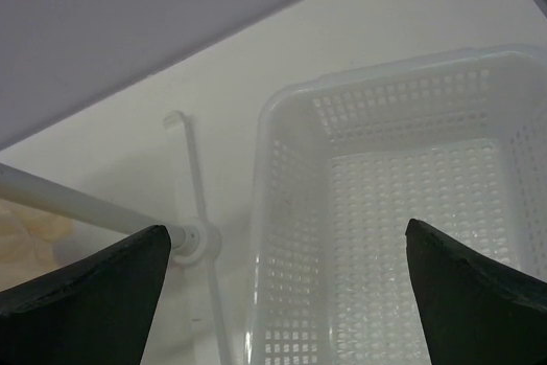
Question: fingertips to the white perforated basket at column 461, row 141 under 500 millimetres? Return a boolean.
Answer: True

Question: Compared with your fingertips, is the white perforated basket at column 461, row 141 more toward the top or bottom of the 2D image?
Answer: Top

